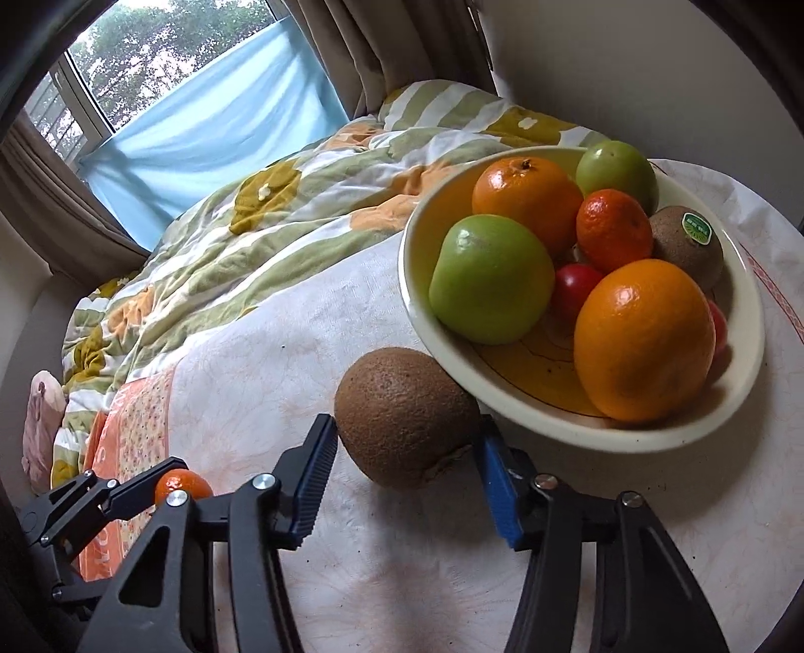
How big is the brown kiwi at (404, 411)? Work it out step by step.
Real size ≈ 4.6 cm
Edges: (355, 462), (444, 371)
Size in the image = √((444 - 355)² + (462 - 371)²) = 127 px
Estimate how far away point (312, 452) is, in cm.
9.2
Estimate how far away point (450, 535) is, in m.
0.105
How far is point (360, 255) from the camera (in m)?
0.216
